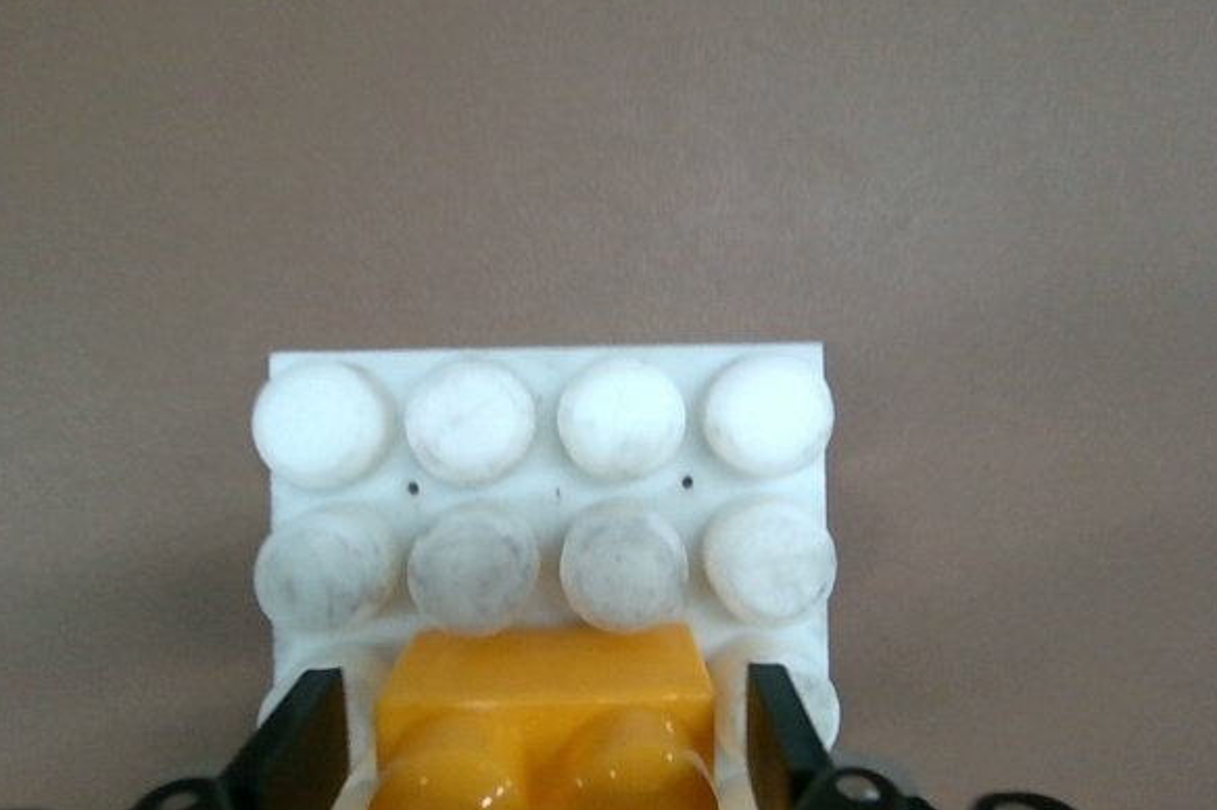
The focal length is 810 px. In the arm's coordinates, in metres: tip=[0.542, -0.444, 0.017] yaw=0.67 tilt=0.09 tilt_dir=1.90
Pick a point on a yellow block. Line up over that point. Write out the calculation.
Yellow block: pixel (545, 754)
Where the gripper would land: (548, 692)
Gap right in the image ≈ 0.000 m
Gap up in the image ≈ -0.003 m
Image right, in the arm's axes = (cos(yaw), sin(yaw)) = (cos(0.67), sin(0.67)) = (0.784, 0.621)
Image up, in the arm's axes = (-sin(yaw), cos(yaw)) = (-0.621, 0.784)
Move = gap right · image right + gap up · image up = 0.000 · (0.784, 0.621) + (-0.003) · (-0.621, 0.784) = (0.002, -0.002) m
New position = tip + move = (0.542, -0.444) + (0.002, -0.002) = (0.544, -0.446) m
Length of the move = √(0.002² + (-0.002)²) = 0.003 m
Lined up before the move (within 0.02 m)? 0.003 < 0.02, so yes
